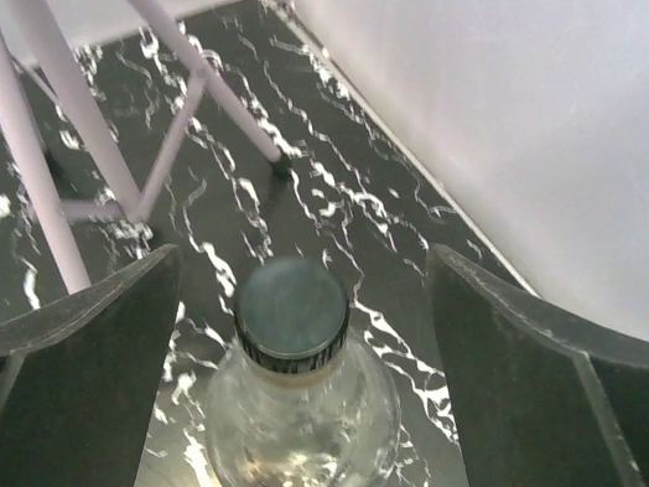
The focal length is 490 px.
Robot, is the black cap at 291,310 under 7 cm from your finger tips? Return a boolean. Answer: true
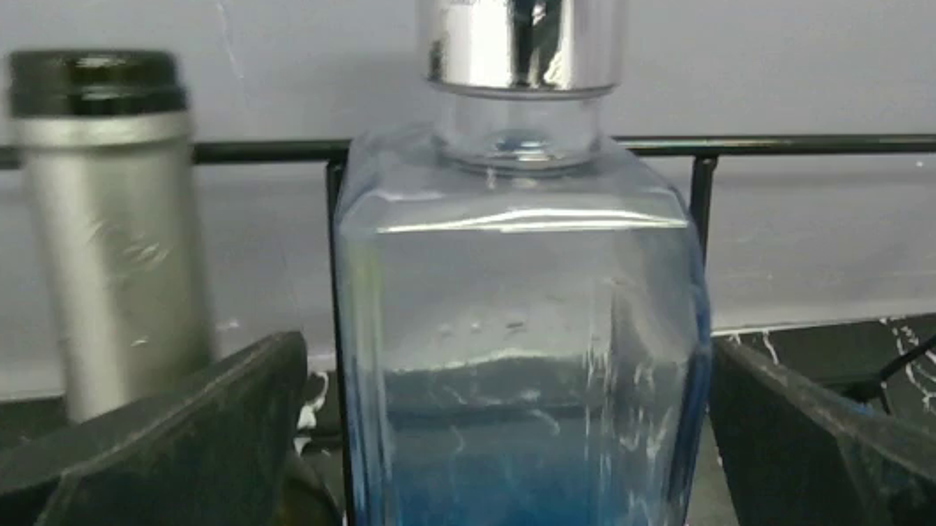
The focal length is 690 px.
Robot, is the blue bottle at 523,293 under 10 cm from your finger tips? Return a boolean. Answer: true
